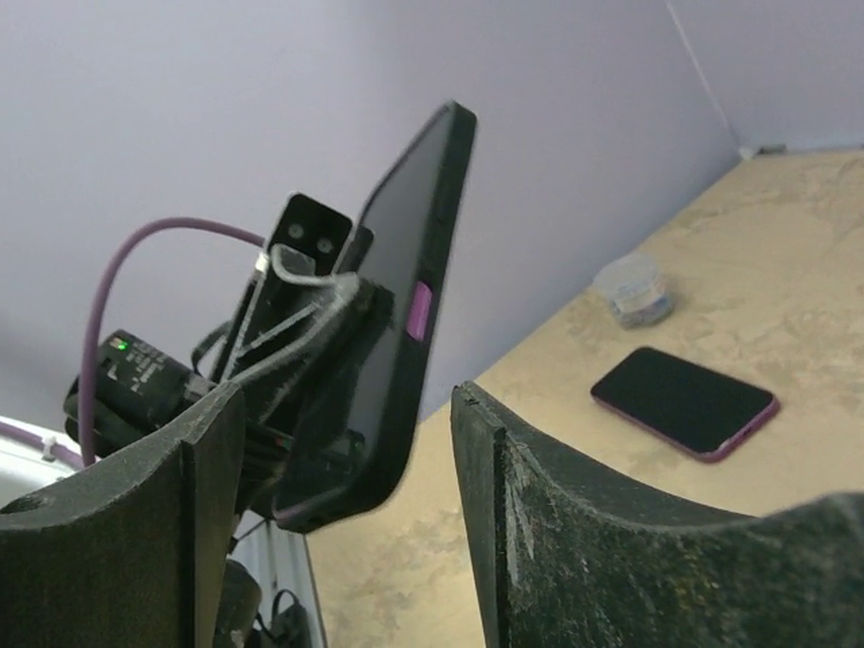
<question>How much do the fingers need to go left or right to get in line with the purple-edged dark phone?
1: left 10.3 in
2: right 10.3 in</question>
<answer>2</answer>
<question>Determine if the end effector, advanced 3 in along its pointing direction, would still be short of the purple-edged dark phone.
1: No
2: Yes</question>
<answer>2</answer>
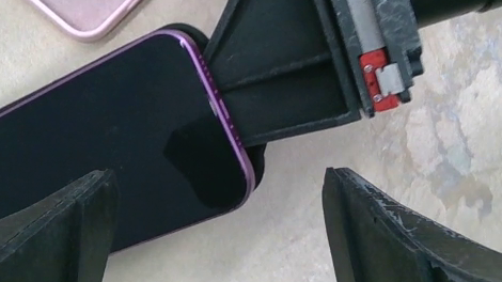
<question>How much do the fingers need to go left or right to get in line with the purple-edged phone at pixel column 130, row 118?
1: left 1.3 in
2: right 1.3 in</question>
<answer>1</answer>
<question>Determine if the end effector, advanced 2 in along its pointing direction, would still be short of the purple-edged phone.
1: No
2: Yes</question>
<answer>1</answer>
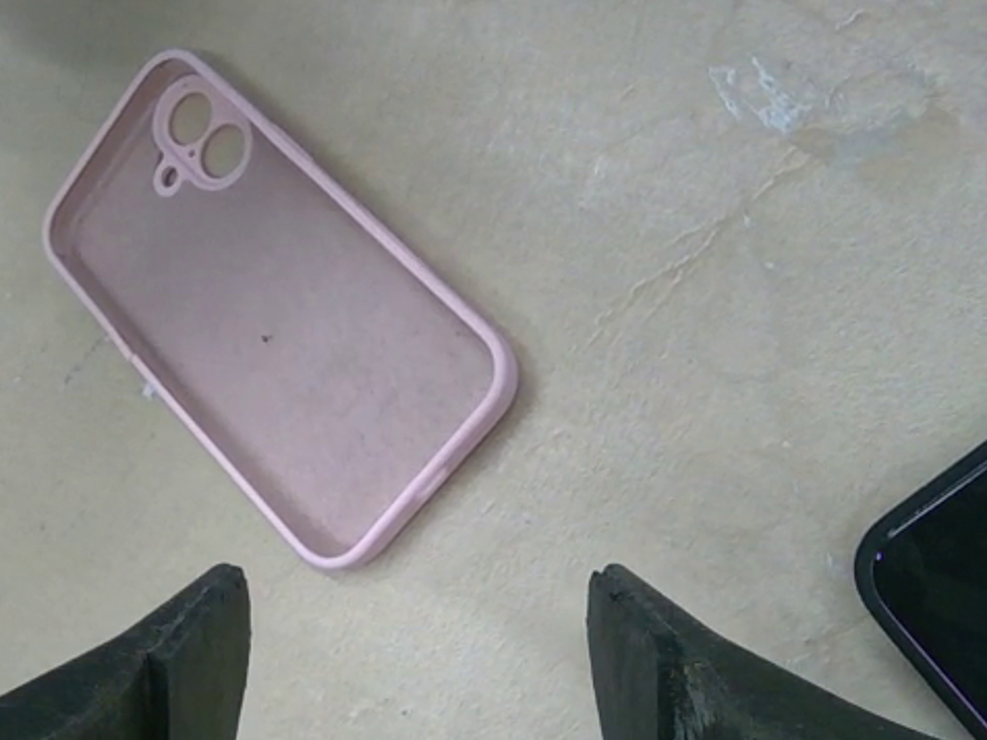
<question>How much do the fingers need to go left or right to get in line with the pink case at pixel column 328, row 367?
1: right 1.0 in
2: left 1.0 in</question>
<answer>2</answer>
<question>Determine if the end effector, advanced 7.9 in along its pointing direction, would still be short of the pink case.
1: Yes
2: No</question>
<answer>2</answer>
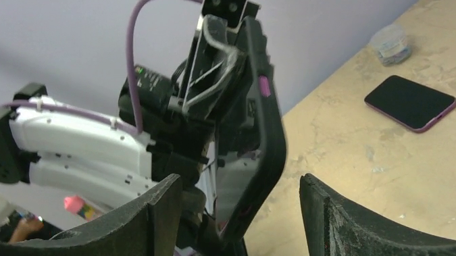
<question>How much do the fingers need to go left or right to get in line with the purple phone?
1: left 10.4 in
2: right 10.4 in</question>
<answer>2</answer>
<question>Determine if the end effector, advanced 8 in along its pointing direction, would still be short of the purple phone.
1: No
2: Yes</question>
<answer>2</answer>
